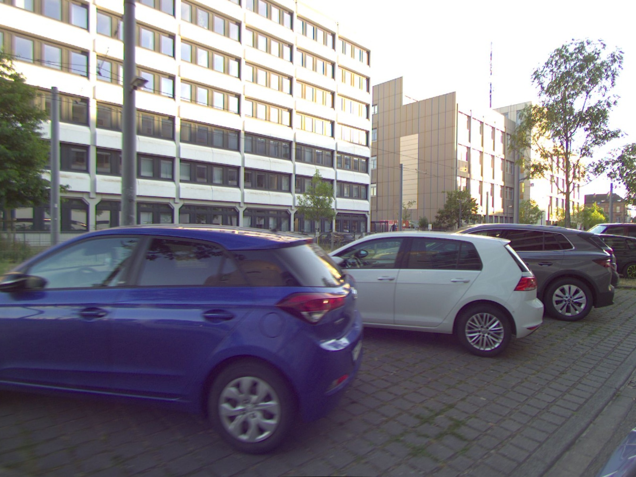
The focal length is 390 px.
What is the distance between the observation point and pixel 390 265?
17.0 ft

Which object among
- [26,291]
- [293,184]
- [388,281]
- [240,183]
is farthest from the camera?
[293,184]

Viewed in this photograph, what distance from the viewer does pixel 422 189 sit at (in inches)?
2406

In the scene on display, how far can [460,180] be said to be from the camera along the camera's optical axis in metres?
58.8

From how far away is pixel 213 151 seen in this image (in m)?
33.9

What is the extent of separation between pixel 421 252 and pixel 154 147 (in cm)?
2979

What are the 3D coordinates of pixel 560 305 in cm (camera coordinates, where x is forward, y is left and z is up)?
(676, -421, -112)

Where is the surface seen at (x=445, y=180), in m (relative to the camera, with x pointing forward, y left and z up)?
(58.19, -18.99, 8.28)

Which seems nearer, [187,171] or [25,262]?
[25,262]

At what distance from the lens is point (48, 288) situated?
9.99 ft

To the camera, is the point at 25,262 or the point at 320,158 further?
the point at 320,158

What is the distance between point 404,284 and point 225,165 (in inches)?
1269

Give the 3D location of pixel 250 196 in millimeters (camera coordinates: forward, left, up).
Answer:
(36419, 6185, 3700)

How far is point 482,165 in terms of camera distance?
62852 millimetres

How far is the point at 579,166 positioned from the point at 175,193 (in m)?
27.8

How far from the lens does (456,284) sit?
484 centimetres

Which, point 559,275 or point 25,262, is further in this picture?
point 559,275

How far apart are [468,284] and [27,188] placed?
19256 mm

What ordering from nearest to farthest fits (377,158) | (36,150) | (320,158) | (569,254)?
1. (569,254)
2. (36,150)
3. (320,158)
4. (377,158)

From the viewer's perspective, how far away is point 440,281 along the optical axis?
492 cm

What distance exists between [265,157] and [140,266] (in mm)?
35662

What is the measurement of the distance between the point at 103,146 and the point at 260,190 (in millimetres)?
13434

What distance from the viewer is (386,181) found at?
2605 inches
